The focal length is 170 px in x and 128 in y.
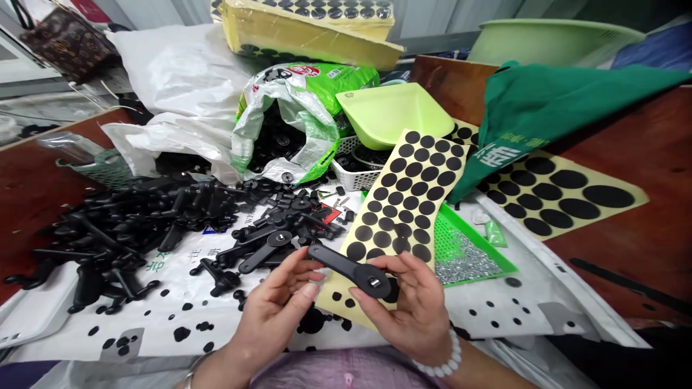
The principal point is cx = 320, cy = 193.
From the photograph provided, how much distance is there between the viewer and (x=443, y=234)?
1.036 ft

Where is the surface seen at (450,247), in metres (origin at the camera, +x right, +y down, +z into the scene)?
(0.228, 0.127, 0.296)

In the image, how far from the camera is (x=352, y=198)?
1.360 ft

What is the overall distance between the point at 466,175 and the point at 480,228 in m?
0.147

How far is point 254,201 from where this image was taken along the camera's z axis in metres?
0.420

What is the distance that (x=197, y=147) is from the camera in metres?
0.308

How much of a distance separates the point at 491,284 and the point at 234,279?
1.337ft

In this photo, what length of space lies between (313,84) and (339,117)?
0.106 metres

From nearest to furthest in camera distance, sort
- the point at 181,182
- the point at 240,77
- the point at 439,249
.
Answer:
the point at 439,249
the point at 181,182
the point at 240,77

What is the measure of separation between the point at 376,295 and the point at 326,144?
0.341 metres

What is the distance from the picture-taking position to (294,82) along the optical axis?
35.6 centimetres

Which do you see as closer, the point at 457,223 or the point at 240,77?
the point at 457,223

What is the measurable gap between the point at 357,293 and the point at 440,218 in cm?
27.7

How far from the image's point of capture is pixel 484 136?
29.6cm

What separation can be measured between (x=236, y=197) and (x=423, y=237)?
42.6 centimetres

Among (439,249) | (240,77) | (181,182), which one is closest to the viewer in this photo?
(439,249)

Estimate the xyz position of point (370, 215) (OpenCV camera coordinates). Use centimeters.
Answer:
(9.4, 5.7, 32.3)

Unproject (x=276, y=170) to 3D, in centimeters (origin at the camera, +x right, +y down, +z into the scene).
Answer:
(-12.4, -8.3, 46.0)

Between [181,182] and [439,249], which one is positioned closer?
[439,249]

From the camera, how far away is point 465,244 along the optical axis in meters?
0.298

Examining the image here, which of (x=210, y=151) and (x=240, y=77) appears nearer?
(x=210, y=151)

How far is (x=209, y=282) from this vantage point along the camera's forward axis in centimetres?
29.7

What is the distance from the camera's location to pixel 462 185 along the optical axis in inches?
12.30
